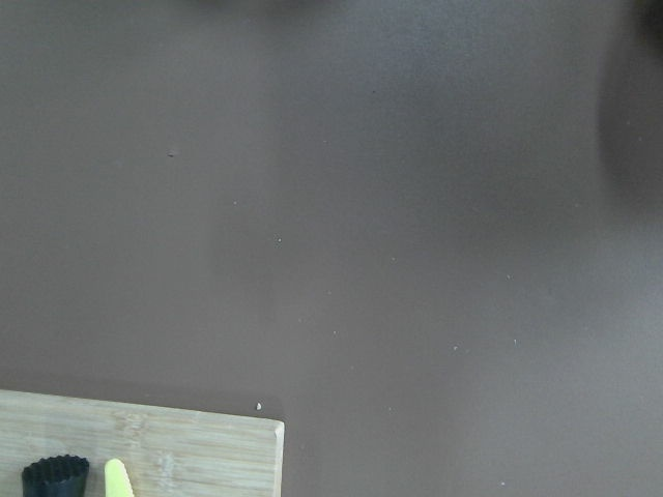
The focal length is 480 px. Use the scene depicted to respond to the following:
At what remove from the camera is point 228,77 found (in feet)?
0.96

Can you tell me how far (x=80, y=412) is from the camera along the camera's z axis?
27.9 centimetres

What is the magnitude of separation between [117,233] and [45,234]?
0.161 ft

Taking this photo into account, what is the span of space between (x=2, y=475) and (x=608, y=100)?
41.3 cm

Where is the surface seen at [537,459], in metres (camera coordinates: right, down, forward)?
(0.113, 0.118, 0.265)

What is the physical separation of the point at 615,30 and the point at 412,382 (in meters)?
0.23

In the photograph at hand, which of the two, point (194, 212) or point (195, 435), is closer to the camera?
point (195, 435)

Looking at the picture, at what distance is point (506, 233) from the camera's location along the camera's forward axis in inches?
10.65

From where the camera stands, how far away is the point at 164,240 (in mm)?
294

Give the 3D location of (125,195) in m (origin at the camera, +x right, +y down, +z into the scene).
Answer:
(-0.129, -0.032, 0.298)

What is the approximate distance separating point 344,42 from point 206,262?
155 millimetres

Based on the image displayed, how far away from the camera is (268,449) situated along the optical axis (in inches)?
10.46

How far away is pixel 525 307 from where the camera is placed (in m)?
0.27

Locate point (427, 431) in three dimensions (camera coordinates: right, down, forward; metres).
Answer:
(0.054, 0.105, 0.272)

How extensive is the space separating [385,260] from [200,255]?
11.2 cm

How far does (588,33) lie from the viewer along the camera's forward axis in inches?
10.55

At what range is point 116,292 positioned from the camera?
297mm

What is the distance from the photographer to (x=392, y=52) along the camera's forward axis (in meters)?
0.28

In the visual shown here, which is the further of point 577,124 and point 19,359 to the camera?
point 19,359

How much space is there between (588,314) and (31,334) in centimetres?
33.5

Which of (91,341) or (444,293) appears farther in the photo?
(91,341)
